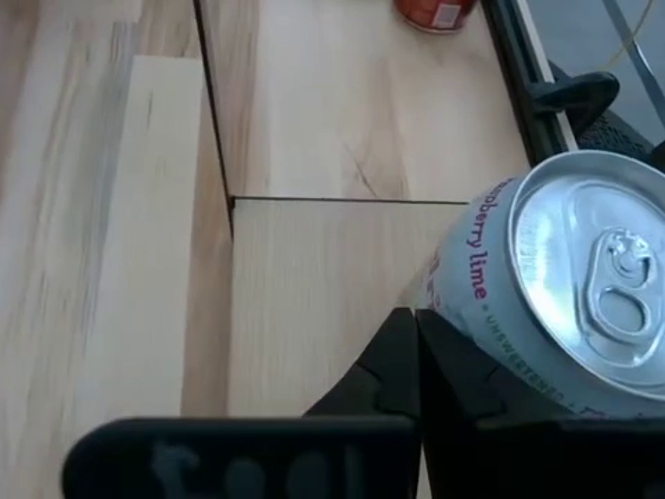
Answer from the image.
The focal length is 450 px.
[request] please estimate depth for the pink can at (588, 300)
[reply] 0.101 meters
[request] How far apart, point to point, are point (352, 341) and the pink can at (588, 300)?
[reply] 0.111 meters
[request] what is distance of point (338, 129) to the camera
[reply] 0.303 meters
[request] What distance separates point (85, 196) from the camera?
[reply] 0.261 meters
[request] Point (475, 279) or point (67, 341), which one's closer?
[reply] point (475, 279)
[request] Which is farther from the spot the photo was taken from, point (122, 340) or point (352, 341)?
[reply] point (122, 340)
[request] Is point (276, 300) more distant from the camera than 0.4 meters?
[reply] no
